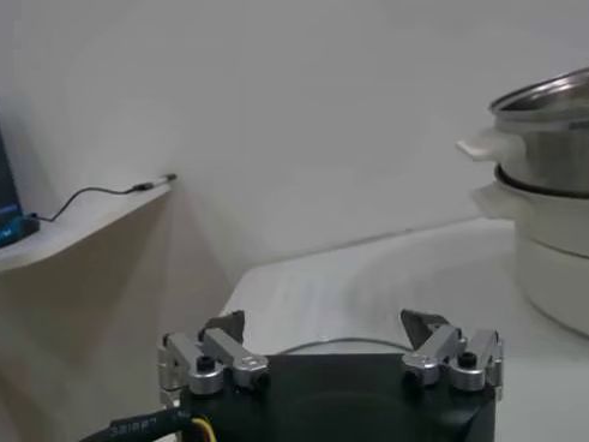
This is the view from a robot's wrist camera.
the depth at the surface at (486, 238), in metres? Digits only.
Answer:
0.615
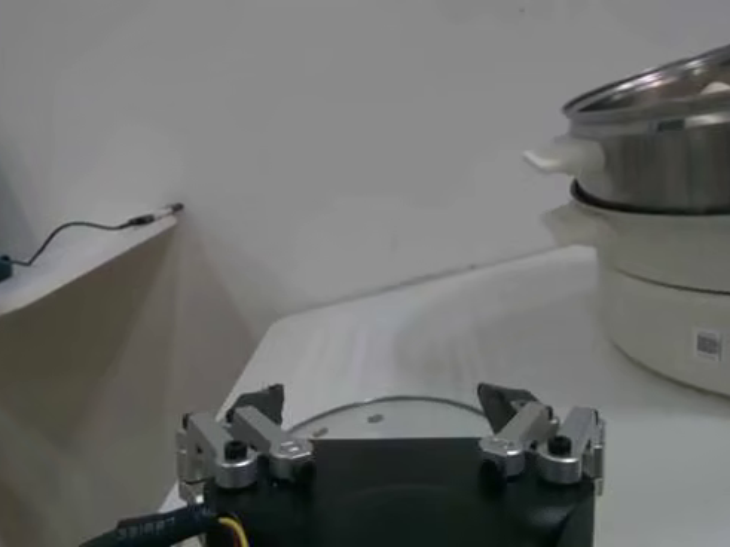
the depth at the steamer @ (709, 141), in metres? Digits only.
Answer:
0.289
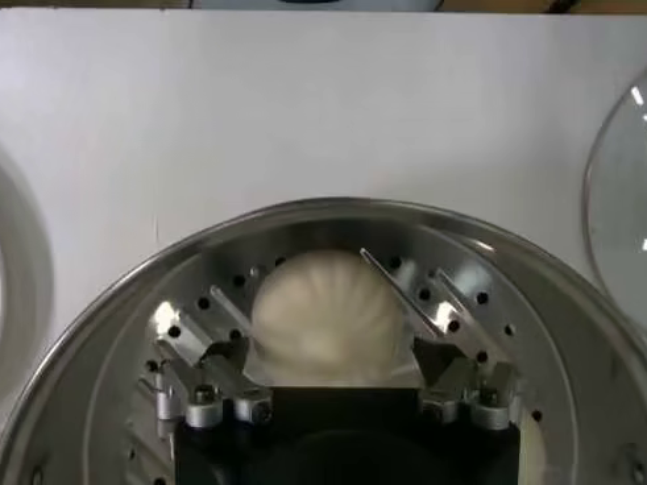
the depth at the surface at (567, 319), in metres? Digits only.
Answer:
0.213
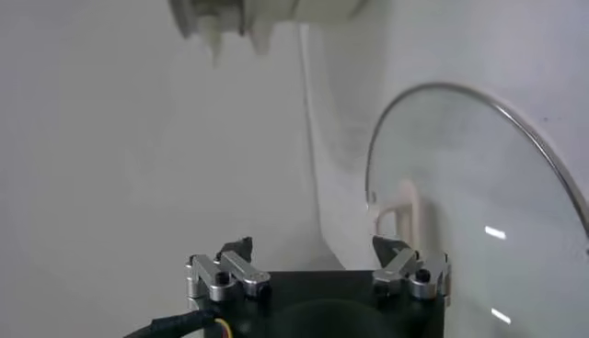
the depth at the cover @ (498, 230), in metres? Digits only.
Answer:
0.224
